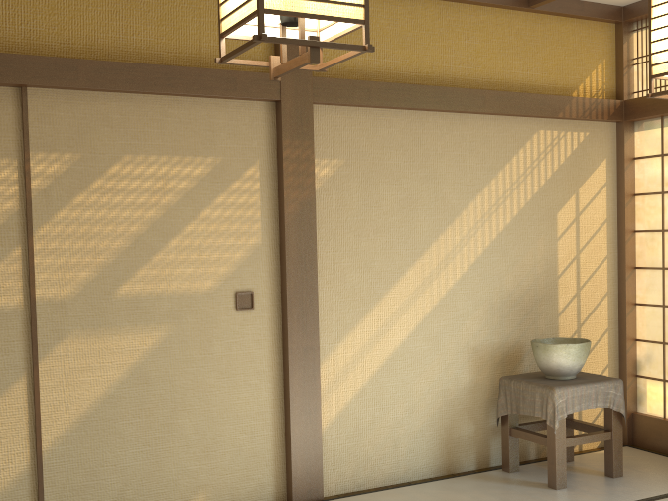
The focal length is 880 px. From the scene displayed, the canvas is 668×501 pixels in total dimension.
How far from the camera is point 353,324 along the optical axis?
5085 mm

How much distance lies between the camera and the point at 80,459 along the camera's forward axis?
443cm

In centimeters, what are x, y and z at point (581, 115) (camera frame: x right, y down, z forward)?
(163, -89, 574)

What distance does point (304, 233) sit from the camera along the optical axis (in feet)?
16.0

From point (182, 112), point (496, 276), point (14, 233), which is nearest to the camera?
point (14, 233)

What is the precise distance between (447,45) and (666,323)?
233 centimetres

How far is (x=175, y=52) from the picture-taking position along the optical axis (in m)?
4.64

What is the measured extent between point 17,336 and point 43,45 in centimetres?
141

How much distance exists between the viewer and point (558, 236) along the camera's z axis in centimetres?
575

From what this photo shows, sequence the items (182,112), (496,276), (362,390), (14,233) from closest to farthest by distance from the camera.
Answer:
(14,233)
(182,112)
(362,390)
(496,276)

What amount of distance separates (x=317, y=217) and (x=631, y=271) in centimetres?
236

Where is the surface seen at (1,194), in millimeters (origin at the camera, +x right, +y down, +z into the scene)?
(-1577, -262, 4303)

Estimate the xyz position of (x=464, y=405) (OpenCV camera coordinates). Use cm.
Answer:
(81, 96, 542)

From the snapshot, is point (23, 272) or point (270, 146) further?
point (270, 146)

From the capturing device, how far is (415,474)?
5267 mm

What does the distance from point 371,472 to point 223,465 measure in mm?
913

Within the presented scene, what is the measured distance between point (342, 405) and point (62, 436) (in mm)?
1537

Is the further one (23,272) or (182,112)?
(182,112)

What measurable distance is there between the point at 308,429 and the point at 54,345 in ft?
4.66

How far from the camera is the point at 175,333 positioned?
4.64 metres

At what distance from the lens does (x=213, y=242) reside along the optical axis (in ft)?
15.5

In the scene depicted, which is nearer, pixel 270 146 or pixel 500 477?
pixel 270 146

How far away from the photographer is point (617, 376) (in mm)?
5976
